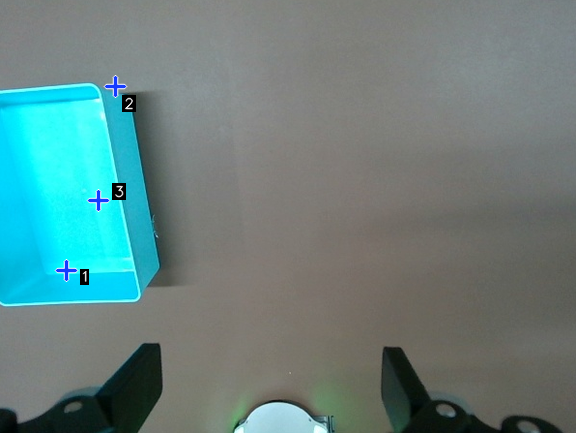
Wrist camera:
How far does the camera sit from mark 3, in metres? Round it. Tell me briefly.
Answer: Depth: 0.66 meters.
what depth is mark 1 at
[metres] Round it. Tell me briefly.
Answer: 0.70 meters, roughly.
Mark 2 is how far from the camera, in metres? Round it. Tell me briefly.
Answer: Roughly 0.61 meters from the viewpoint.
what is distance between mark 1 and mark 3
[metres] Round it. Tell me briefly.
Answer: Estimated: 0.16 meters.
